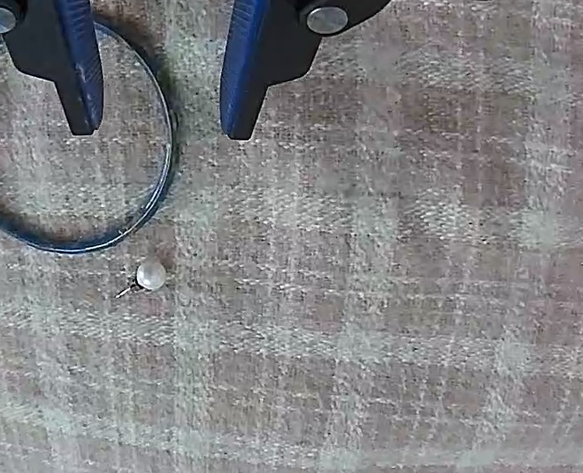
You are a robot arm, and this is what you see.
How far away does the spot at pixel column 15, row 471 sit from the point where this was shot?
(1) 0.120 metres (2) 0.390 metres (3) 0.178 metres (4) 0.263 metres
(3)

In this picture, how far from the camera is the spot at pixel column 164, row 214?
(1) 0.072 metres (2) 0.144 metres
(2)

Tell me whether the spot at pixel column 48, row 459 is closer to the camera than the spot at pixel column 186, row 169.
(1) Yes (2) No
(2)

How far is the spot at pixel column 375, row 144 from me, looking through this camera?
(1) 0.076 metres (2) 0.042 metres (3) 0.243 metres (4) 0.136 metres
(4)

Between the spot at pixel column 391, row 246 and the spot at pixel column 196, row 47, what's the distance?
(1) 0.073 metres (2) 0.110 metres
(1)

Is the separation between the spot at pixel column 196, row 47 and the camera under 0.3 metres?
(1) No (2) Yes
(2)

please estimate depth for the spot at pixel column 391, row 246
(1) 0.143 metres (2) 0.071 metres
(1)

